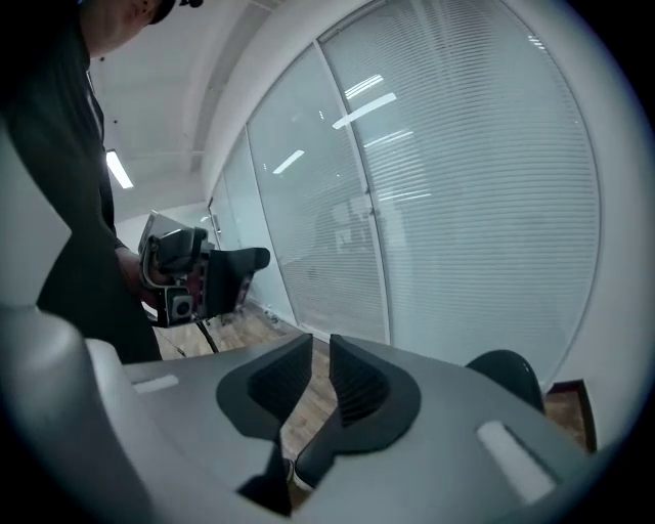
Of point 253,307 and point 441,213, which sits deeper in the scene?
Point 253,307

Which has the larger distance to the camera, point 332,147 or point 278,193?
Point 278,193

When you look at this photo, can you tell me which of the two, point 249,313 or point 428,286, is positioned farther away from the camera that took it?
Point 249,313

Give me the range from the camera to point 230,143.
1.66 m

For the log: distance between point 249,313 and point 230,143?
2.87 m

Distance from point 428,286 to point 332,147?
1.00 m

